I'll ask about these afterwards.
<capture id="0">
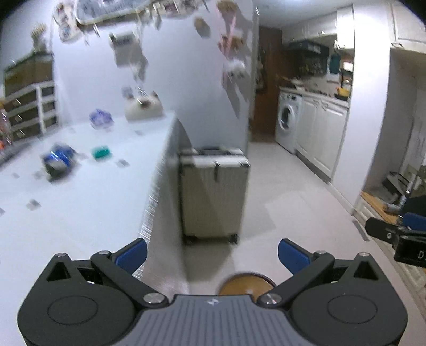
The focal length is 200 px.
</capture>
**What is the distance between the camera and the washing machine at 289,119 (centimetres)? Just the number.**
249.3

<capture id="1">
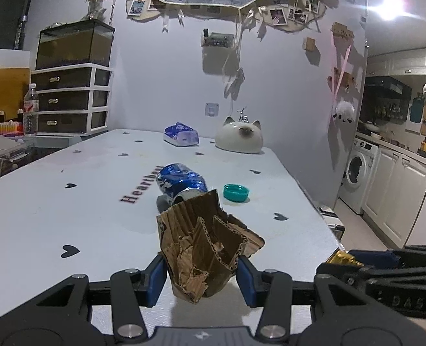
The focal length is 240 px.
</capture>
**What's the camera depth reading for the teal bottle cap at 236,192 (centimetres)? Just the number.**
47.7

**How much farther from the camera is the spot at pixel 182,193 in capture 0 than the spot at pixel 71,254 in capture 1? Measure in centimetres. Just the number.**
77.0

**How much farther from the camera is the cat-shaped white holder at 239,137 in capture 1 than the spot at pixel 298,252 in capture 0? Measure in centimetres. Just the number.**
72.7

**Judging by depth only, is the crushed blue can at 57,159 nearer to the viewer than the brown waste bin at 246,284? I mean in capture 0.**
yes

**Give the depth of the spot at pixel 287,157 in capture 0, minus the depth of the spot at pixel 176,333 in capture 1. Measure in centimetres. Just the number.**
247.1

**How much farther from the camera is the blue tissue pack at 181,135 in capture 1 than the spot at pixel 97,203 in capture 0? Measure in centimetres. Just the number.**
52.8

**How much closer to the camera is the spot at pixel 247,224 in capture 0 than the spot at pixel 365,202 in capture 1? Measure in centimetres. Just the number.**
93.7

